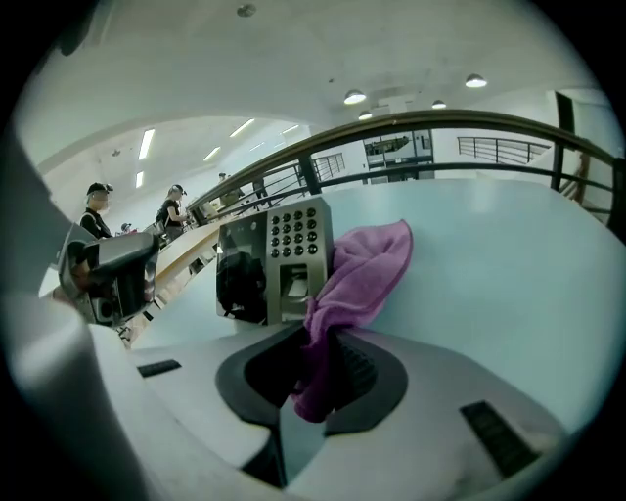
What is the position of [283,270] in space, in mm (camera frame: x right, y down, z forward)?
(-28, 23, 138)

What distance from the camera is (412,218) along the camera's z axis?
270mm

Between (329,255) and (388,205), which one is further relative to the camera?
(388,205)

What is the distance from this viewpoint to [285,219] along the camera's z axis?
0.484 ft

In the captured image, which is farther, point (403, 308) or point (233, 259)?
point (233, 259)

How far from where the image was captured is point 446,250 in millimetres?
172

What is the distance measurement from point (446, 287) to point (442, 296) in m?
0.015

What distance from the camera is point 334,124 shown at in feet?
16.156

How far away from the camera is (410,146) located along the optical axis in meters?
5.206

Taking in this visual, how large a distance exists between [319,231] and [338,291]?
0.058 meters

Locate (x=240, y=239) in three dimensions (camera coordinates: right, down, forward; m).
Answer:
(-0.088, -0.009, 0.168)

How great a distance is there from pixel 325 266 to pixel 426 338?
0.376 feet

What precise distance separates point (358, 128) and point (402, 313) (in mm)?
680

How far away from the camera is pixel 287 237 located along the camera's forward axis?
0.141 metres

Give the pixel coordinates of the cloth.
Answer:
(358, 285)

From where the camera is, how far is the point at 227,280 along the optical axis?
0.155 metres

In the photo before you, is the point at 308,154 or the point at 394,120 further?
the point at 308,154

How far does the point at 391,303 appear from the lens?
0.466 ft
